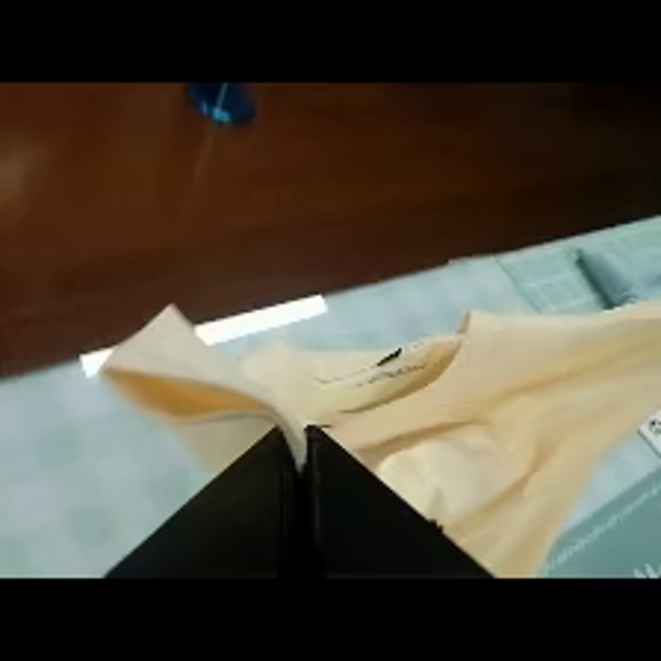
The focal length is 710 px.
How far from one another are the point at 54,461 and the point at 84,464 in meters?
0.03

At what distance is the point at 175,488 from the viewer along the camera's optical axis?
658mm

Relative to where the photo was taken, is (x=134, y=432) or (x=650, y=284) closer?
(x=134, y=432)

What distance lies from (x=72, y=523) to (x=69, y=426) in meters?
0.10

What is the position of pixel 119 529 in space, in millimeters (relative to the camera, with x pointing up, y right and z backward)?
(-164, -164, -617)

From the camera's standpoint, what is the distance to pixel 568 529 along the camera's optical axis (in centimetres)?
79.9

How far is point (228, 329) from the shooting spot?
2.603 feet

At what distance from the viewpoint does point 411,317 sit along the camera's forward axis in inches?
36.15

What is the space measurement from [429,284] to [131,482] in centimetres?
50.9

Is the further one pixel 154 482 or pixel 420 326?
pixel 420 326

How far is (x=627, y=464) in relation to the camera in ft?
2.96

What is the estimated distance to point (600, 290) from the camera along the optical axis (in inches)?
44.99

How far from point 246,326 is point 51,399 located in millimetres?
232

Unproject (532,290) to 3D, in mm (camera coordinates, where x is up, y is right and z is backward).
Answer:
(77, 339, -1069)

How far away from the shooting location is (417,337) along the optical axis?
0.90m

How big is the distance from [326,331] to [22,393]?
347 mm

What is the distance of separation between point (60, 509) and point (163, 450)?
0.357 feet

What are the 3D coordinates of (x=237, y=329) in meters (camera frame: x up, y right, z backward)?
(0.015, -0.079, -0.798)

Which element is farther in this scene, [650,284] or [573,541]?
[650,284]

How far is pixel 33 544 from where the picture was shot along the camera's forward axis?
585mm

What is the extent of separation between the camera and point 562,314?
41.79 inches
